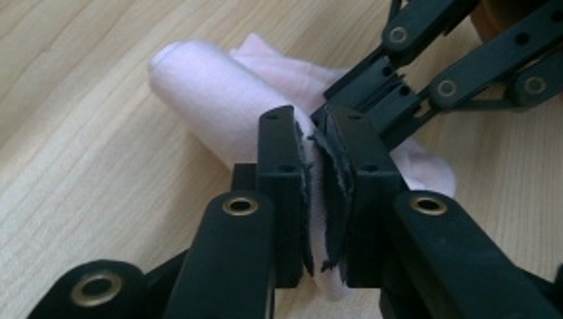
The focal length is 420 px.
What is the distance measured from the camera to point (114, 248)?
0.401 ft

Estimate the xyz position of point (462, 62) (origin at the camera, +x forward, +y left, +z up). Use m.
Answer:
(0.121, -0.053, 0.028)

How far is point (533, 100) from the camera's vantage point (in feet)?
0.381

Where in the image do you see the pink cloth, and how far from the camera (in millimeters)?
(229, 106), 98 millimeters

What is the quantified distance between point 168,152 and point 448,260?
10.8 centimetres

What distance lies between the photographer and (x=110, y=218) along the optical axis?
5.01 inches

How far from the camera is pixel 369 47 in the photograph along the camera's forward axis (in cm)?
20.4

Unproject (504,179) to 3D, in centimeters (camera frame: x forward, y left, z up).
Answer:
(17.6, -9.4, -0.8)

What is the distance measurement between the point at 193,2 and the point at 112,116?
2.93 inches

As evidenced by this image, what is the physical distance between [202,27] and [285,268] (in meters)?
0.135

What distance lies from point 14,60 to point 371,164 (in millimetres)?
140

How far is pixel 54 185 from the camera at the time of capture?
12.8cm

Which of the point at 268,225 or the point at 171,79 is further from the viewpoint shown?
the point at 171,79

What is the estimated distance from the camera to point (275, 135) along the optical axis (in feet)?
0.280

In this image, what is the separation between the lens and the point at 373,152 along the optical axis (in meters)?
0.082

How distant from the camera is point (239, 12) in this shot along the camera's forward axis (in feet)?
0.638

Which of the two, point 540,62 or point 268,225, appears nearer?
point 268,225

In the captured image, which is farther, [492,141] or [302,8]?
[302,8]
